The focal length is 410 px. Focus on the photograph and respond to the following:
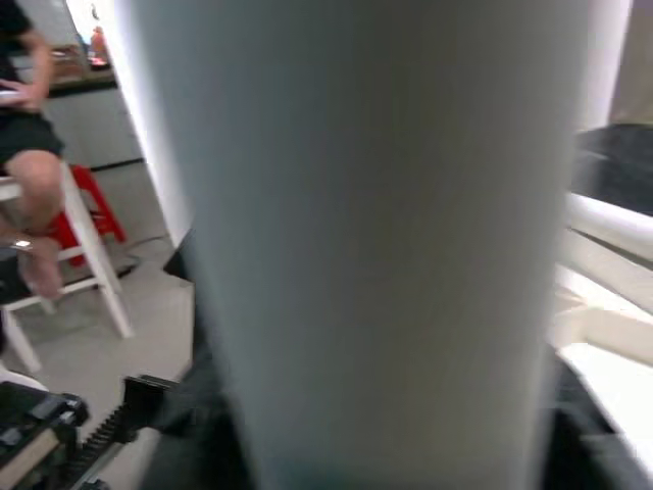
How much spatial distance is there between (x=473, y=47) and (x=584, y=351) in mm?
319

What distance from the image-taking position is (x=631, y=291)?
13.40 inches

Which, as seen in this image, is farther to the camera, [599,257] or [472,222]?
[599,257]

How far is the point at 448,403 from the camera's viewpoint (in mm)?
55

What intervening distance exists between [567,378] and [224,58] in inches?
2.70

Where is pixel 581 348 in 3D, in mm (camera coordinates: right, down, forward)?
(182, 75, 295)

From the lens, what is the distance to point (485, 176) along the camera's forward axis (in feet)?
0.142

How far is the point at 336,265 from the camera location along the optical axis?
0.047m

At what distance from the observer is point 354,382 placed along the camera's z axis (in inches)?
2.13

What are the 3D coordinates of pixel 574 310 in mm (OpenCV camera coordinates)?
(197, 54, 328)

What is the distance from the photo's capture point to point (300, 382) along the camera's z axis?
56mm

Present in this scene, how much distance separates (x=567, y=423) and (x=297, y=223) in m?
0.052

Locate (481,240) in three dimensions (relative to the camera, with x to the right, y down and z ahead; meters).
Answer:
(0.017, 0.000, 0.046)

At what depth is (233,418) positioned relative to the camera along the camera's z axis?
2.55 inches

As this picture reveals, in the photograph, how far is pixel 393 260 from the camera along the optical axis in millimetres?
46

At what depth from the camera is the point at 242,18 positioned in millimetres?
39

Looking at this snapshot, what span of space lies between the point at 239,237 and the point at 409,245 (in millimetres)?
20

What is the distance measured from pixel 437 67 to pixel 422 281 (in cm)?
2.2

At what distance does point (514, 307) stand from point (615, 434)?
0.031m

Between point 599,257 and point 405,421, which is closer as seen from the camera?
point 405,421

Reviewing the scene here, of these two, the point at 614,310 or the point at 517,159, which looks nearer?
the point at 517,159
